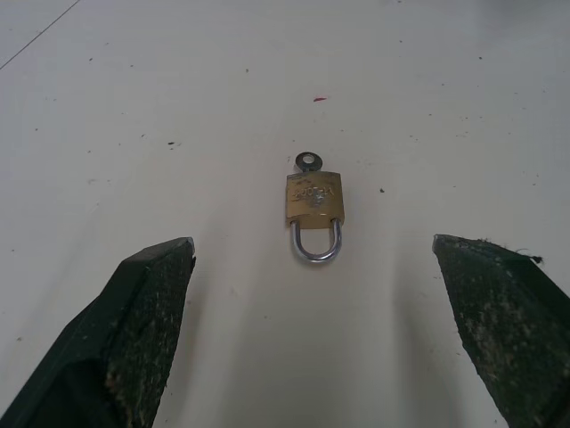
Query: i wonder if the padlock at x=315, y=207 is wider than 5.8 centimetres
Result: no
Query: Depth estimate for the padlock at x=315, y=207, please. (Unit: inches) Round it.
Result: about 6 inches
